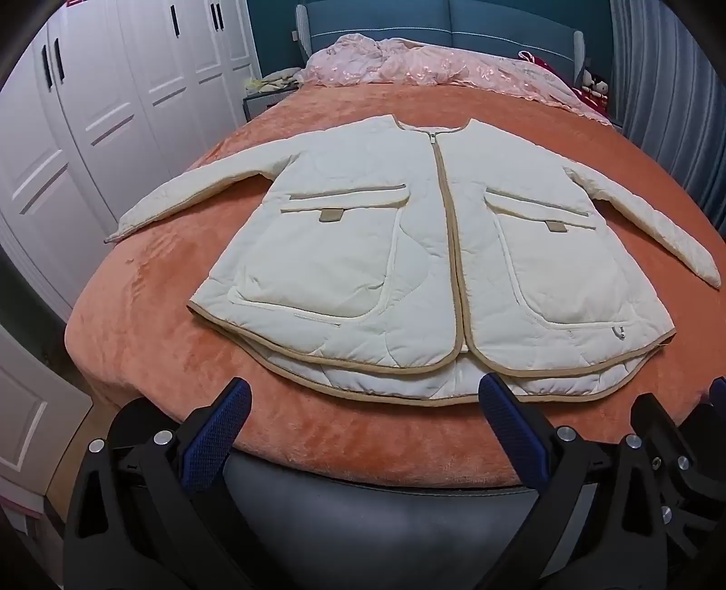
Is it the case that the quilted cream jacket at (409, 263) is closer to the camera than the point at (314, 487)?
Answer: No
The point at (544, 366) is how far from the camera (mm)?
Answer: 171 mm
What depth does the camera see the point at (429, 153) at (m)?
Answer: 0.424 m
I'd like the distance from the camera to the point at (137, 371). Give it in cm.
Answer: 21.3 cm
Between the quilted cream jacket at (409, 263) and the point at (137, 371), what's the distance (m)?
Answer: 0.301 m
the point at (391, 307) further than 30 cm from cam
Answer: No
